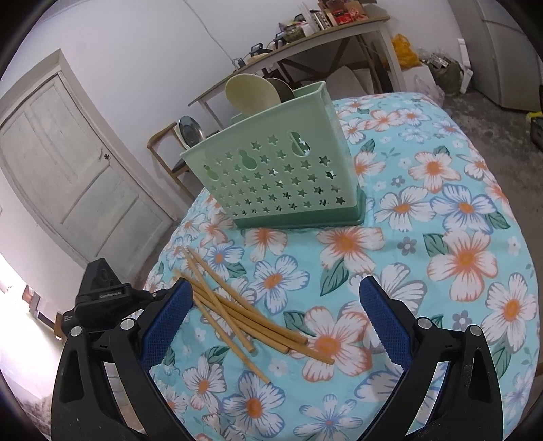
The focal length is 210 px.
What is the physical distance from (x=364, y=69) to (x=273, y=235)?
4.666 ft

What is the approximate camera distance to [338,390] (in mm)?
110

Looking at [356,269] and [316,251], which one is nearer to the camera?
[356,269]

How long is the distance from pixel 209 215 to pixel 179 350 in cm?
22.3

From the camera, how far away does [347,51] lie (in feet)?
3.978

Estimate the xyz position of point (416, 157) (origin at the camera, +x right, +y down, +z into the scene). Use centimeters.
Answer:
(17.4, -8.2, 21.0)

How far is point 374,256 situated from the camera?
173 millimetres

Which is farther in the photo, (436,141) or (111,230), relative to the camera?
(111,230)

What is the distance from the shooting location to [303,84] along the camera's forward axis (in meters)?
1.246

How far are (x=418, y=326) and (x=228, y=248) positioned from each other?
9.67 inches

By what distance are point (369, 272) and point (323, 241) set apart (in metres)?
0.060

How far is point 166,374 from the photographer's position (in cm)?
18.1

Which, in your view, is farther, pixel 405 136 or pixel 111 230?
pixel 111 230

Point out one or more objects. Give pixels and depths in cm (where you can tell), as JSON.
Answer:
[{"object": "wooden chair", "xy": [170, 156], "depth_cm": 146.0}, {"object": "green star-punched utensil holder", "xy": [282, 170], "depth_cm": 19.7}, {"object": "white door", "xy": [68, 176]}, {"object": "long cluttered table", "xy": [307, 41]}, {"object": "cream spoon", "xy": [251, 92], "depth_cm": 17.8}]

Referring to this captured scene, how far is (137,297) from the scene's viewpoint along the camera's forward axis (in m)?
0.182

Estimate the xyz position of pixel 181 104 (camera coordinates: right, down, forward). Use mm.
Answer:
(-850, -1048, 1486)

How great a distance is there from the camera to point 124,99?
105.7 cm

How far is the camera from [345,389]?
10.8 cm
